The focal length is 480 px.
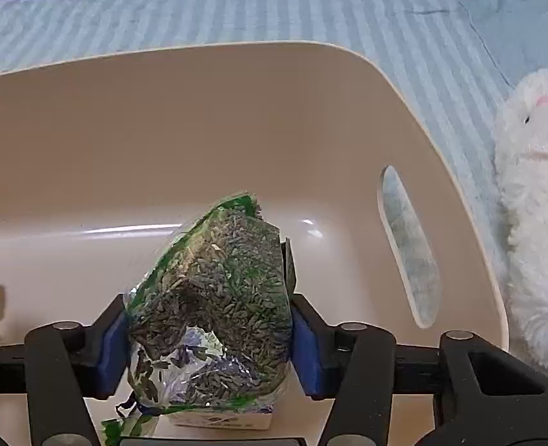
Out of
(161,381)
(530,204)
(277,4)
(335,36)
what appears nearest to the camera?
(161,381)

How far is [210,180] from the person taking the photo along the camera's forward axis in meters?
0.29

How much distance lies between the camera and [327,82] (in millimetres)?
241

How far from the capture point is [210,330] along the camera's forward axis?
118 millimetres

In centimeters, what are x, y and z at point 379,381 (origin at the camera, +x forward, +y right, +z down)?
(7.8, 1.8, 2.7)

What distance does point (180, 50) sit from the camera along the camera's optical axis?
0.23m

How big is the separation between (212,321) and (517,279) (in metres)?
0.16

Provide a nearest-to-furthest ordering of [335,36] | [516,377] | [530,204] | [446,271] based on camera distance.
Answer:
1. [516,377]
2. [446,271]
3. [530,204]
4. [335,36]

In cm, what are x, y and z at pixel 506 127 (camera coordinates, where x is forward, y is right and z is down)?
(30.7, 16.5, -6.4)

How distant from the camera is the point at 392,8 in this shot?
52.3 centimetres

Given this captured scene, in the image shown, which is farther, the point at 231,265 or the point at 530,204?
the point at 530,204

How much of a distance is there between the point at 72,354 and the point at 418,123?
0.15m

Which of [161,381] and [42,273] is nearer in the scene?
[161,381]

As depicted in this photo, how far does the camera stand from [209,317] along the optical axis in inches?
4.66

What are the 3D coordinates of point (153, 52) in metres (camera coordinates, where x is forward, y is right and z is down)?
(0.232, -0.061, -0.088)

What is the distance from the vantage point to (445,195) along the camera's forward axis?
0.543 feet

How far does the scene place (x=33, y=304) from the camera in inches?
10.38

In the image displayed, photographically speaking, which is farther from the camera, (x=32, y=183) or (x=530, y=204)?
(x=32, y=183)

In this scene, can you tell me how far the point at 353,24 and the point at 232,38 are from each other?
0.442 feet

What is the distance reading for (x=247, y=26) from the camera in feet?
1.64

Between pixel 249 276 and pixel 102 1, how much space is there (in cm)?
57.0

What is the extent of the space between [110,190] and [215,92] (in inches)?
3.65

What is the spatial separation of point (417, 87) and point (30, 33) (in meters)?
0.45
